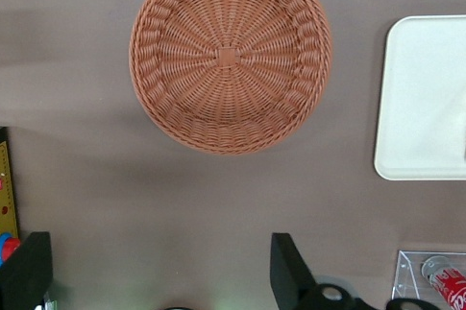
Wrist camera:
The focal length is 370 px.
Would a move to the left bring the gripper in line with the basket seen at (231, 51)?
No.
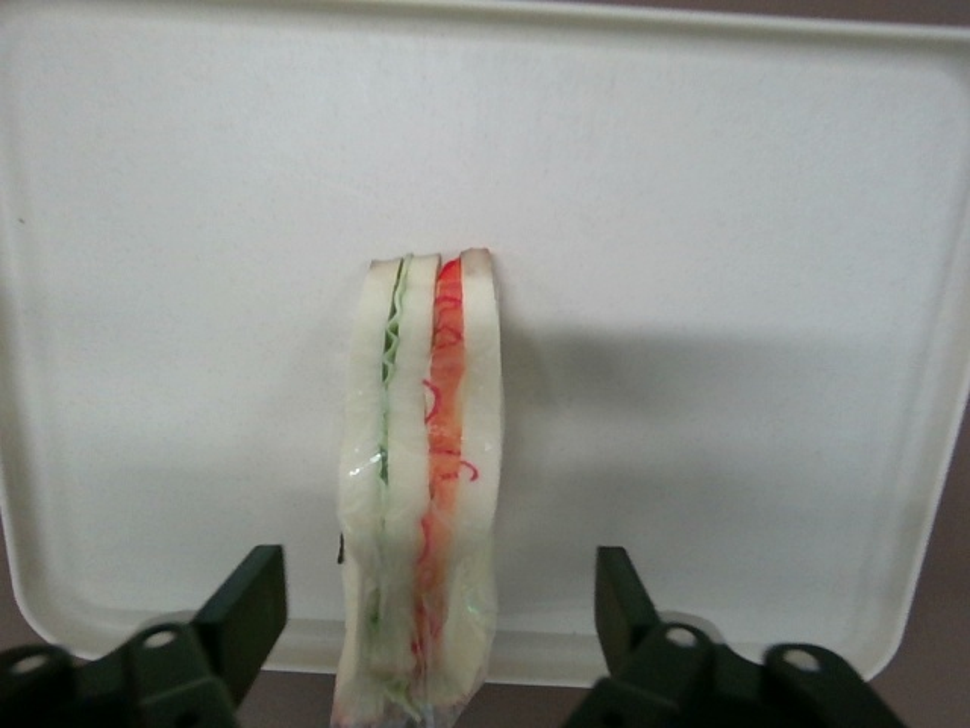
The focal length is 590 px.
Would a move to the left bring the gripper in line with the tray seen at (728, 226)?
No.
